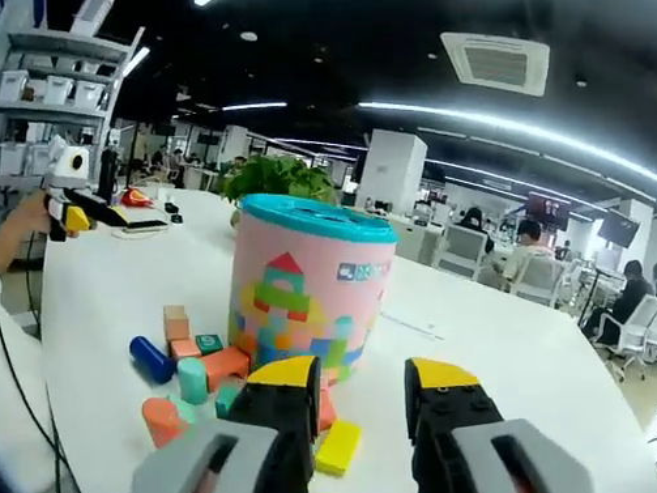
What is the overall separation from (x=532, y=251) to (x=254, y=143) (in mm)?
5740

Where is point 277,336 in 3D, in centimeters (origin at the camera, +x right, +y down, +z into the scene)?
(-5.6, 9.7, 28.2)

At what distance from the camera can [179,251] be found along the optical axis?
0.633 meters

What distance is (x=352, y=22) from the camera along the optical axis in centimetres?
207.0

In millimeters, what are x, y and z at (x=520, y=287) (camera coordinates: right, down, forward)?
(1695, 383, 1995)

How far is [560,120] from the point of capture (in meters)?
2.270

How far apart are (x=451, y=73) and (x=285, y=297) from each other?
3334 millimetres

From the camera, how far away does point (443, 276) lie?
999 millimetres

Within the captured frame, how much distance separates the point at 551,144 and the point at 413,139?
2.805 metres

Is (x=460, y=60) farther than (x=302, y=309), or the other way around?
(x=460, y=60)

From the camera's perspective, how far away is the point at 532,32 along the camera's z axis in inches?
48.06

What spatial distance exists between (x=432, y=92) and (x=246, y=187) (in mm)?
3426

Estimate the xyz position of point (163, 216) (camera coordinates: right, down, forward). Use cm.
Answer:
(-63.8, -10.8, 91.8)

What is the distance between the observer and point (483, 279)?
8.474 ft

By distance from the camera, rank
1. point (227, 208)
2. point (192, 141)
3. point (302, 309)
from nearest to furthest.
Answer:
1. point (302, 309)
2. point (227, 208)
3. point (192, 141)

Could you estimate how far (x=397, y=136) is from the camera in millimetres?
5284

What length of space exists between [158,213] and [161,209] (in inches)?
3.39

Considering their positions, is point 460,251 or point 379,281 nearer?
point 379,281

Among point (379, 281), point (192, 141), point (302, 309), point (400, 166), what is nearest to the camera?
point (302, 309)

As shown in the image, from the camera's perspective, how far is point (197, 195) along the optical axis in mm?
1655

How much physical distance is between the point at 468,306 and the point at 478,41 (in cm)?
217.0

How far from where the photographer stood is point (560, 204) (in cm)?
230.8

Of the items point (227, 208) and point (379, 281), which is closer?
point (379, 281)
